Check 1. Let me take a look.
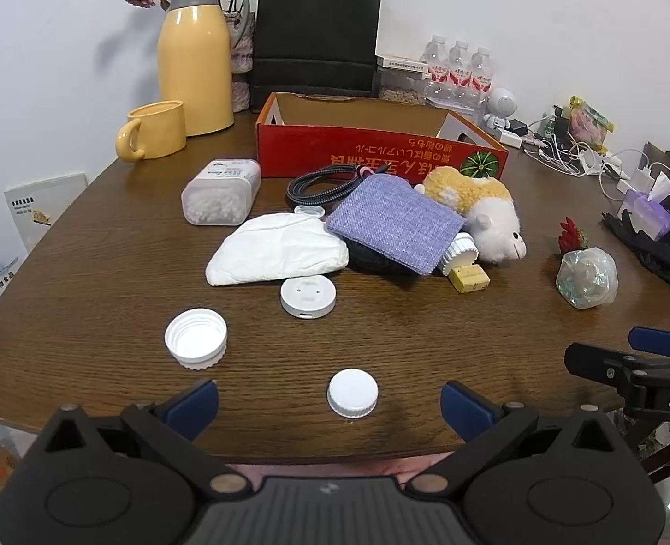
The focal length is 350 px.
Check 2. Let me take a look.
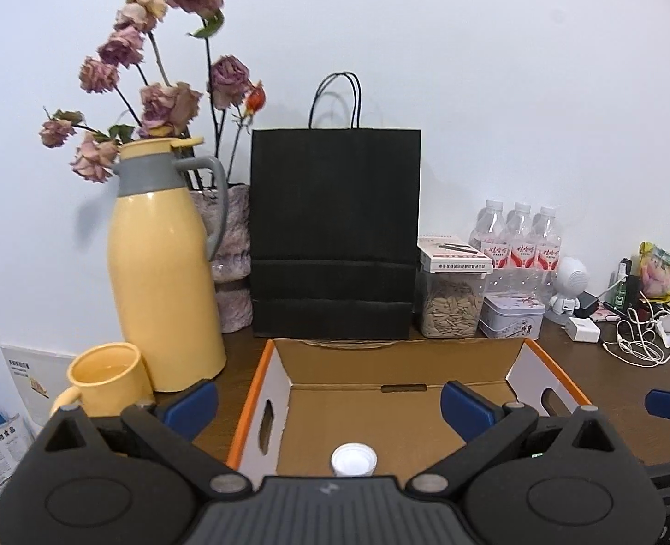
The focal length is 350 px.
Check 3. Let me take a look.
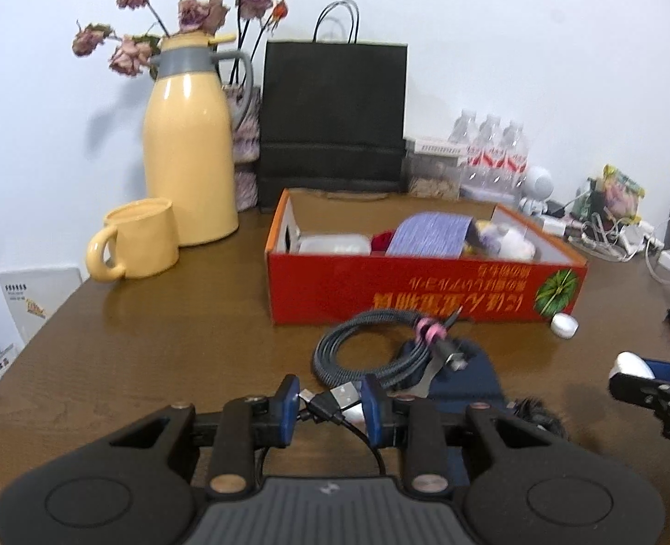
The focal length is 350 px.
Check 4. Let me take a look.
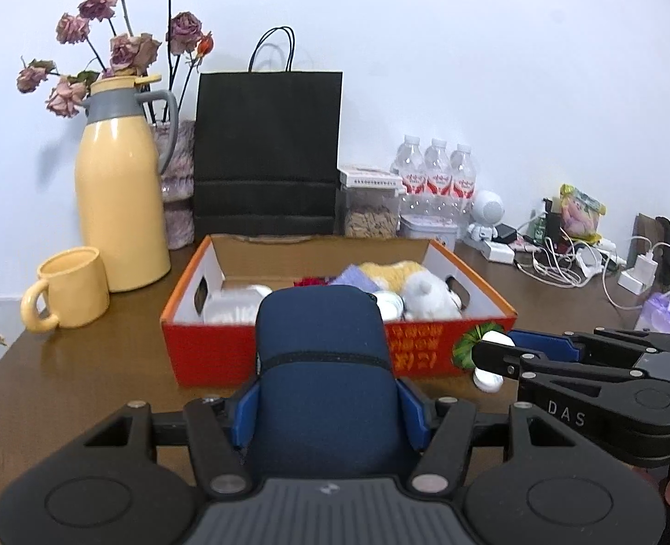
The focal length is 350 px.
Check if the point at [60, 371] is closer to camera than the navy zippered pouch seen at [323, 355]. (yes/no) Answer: No
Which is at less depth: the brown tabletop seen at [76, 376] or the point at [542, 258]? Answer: The brown tabletop seen at [76, 376]
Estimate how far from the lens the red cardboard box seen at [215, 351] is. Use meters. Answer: Around 0.263 m
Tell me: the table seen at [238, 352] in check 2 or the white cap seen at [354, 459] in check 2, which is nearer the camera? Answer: The white cap
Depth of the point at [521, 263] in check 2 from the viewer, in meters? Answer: Around 0.567 m
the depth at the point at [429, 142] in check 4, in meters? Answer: Around 0.690 m
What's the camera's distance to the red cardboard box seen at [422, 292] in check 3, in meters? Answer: Around 0.289 m
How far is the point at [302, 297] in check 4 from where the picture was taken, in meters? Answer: Around 0.163 m
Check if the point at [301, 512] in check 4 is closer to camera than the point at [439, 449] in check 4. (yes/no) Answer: Yes
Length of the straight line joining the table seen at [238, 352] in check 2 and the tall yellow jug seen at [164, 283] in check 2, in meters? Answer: Around 0.182 m
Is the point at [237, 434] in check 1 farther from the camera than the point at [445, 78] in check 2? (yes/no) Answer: No
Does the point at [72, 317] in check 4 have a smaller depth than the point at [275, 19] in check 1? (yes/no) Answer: Yes
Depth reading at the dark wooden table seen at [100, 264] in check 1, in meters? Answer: Around 0.267 m
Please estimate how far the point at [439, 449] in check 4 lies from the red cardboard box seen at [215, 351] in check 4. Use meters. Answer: Around 0.230 m
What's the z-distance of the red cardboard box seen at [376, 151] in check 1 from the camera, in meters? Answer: Around 0.396 m
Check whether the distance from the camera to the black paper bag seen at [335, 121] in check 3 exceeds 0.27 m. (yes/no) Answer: Yes
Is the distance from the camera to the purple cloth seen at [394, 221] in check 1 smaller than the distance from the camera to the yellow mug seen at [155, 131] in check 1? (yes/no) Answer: Yes
